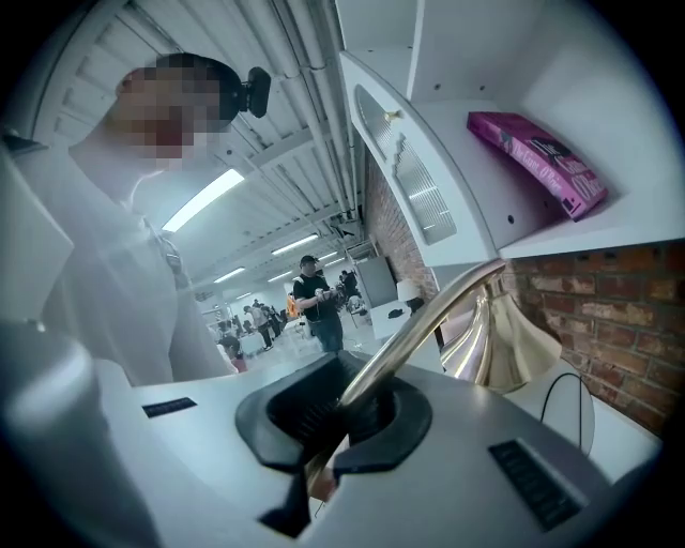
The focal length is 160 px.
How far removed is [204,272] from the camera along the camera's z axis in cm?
348.1

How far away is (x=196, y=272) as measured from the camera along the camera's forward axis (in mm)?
3454

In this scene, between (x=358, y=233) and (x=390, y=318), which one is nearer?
(x=390, y=318)

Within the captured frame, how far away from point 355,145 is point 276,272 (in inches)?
126.73

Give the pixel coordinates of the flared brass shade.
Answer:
(505, 345)

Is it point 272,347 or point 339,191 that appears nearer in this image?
point 339,191

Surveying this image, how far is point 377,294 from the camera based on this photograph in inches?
103.96

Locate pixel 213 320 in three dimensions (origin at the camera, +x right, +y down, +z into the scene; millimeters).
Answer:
(-3507, 1358, 3713)

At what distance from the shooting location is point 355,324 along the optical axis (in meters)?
4.237

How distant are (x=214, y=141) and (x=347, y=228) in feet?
9.475

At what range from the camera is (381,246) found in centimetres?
287.6

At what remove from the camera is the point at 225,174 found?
110.9 cm

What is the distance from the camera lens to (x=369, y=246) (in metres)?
3.465

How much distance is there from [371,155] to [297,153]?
0.782m

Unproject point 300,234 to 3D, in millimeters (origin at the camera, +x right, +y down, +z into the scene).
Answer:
(-891, -836, 3535)

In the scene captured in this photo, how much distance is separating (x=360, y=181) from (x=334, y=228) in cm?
148.0

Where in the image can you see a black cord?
(581, 412)

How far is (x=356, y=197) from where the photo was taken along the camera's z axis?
2.411m
